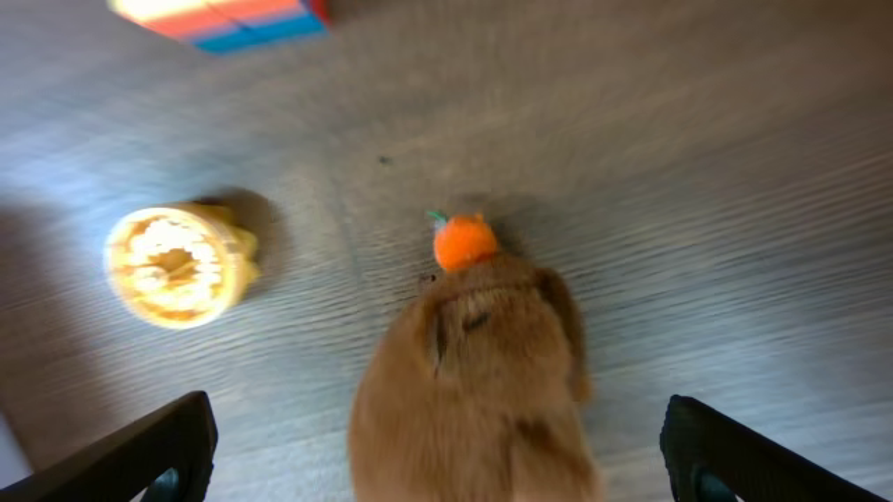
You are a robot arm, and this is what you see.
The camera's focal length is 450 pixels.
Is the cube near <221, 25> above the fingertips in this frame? Yes.
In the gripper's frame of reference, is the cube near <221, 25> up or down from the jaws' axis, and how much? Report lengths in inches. The up/down move of the end effector in its own frame that lines it up with the cube near <221, 25> is 3.0in up.
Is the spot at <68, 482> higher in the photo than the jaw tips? No.
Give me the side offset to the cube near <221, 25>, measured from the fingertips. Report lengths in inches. Roughly 3.1in to the left for the cube near <221, 25>.
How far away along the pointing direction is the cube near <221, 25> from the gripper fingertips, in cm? 10.3cm from the fingertips.
